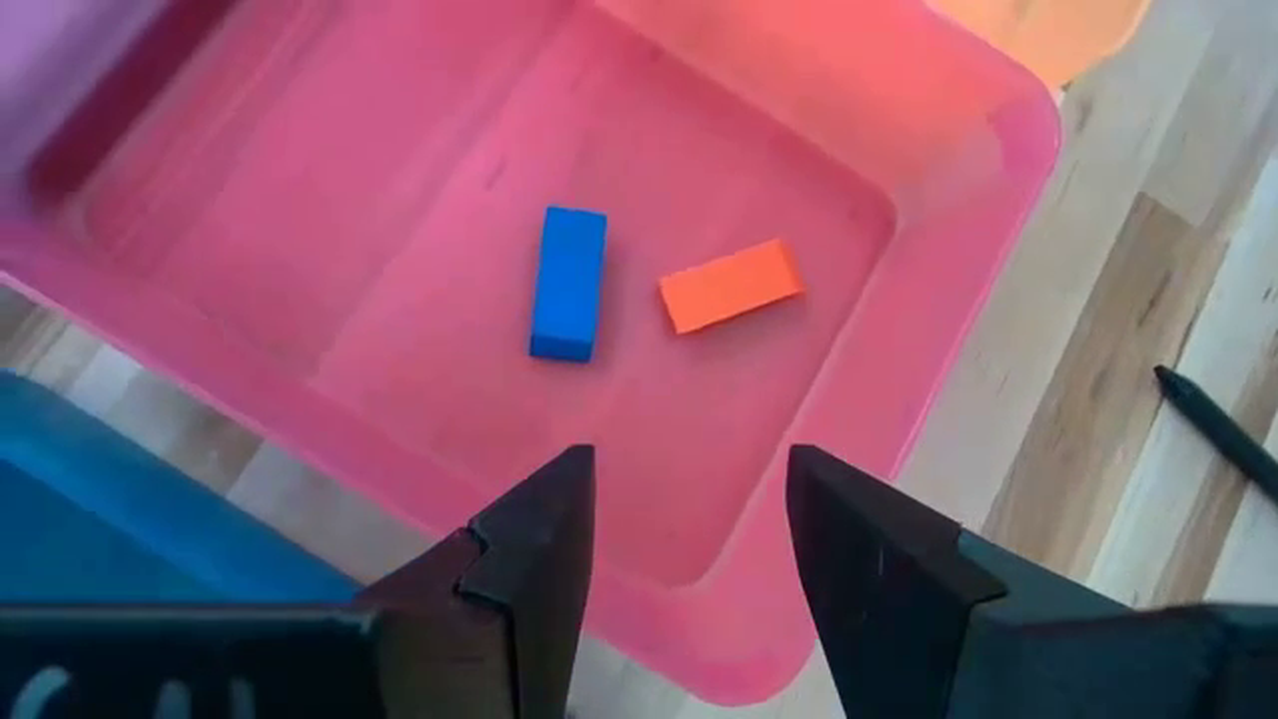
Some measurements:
In real life, the blue eraser at pixel (570, 272) is about 49 millimetres long.
To grasp the blue eraser at pixel (570, 272), the gripper must open about 20 millimetres.
In reality, the orange eraser at pixel (739, 282) is 20 millimetres wide.
